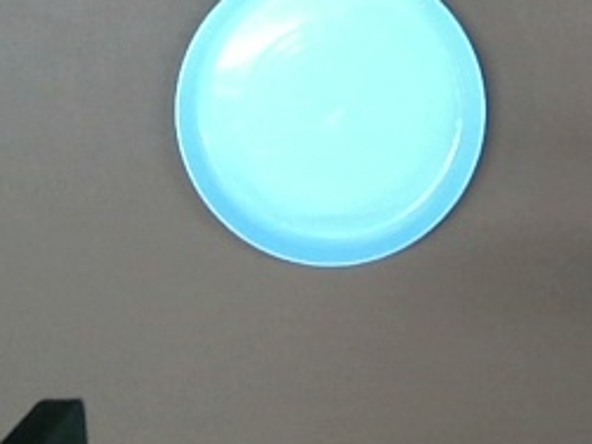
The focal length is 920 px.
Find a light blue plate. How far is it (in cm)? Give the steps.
Position in the image: (329, 93)
Edge pixels: (222, 1), (440, 220)
Apparent size = √((440 - 222)² + (220 - 1)²) = 309 px
Real size ≈ 18.6 cm
Depth = focal length × real size / apparent size = 920 × 18.6 / 309 = 55.4 cm
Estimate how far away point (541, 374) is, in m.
0.57
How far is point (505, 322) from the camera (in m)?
0.57
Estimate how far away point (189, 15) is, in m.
0.56
